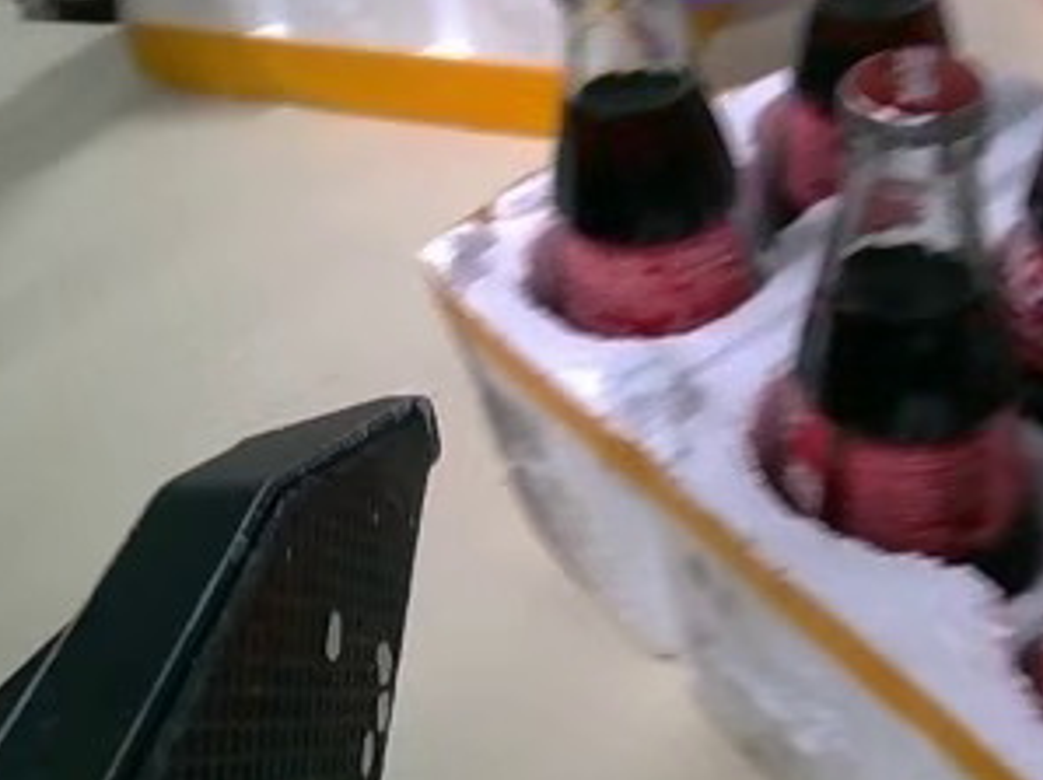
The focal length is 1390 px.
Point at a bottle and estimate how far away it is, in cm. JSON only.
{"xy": [890, 424], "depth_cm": 26.7}
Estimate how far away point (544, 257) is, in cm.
34.5
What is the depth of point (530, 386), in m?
0.33
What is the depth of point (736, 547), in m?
0.28
